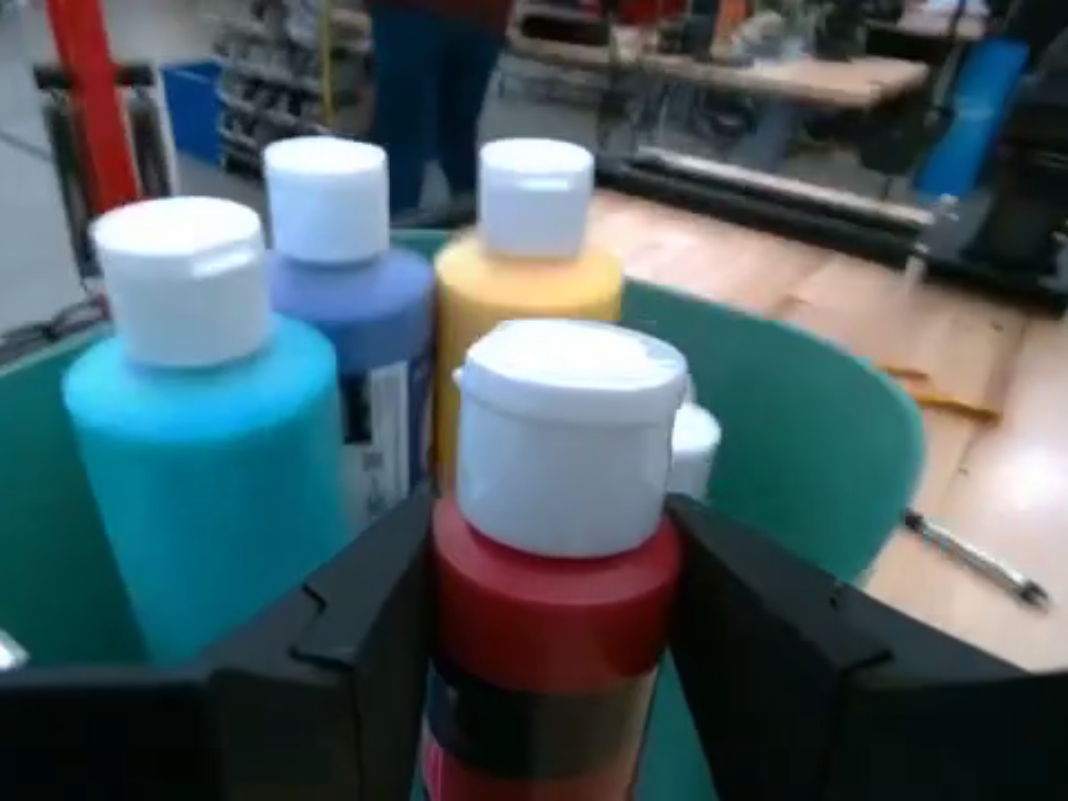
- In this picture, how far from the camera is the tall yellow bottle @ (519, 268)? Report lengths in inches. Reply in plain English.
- The tall yellow bottle @ (519, 268) lies at roughly 7.0 inches from the camera.
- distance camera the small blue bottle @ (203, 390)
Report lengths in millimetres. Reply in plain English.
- The small blue bottle @ (203, 390) appears at a camera distance of 127 millimetres.
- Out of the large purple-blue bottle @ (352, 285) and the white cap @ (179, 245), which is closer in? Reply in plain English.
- The nearer to the camera, of the large purple-blue bottle @ (352, 285) and the white cap @ (179, 245), is the white cap.
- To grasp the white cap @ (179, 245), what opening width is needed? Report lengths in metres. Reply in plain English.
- The true width of the white cap @ (179, 245) is 0.025 metres.
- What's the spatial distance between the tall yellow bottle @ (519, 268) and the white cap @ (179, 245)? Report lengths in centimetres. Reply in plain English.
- The 3D distance between the tall yellow bottle @ (519, 268) and the white cap @ (179, 245) comes to 8.4 centimetres.
